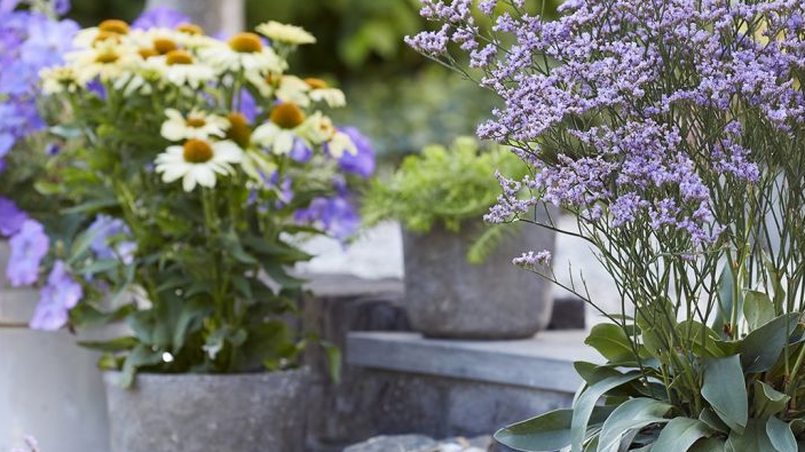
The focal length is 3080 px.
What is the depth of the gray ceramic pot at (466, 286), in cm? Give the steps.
Edges: (403, 282), (552, 283)
True span ≈ 27.1 cm
Span in pixels = √((552 − 403)² + (283 − 282)²) = 149 px
Depth = focal length × true span ÷ span in pixels = 3080 × 27.1 ÷ 149 = 560.2 cm
